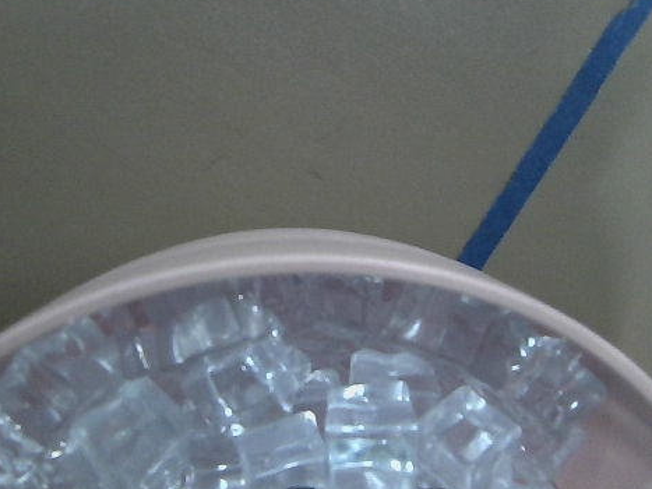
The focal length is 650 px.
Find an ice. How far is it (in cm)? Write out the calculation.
Pixel: (370, 365)
Endpoints: (354, 354), (440, 395)
Size in pixels = √((440 - 354)² + (395 - 354)²) = 95 px
Actual size ≈ 2.4 cm
Depth = focal length · actual size / size in pixels = 650 · 2.4 / 95 = 16.4 cm
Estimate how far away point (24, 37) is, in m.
0.19
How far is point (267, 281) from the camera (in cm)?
15.7
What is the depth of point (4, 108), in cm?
19.7
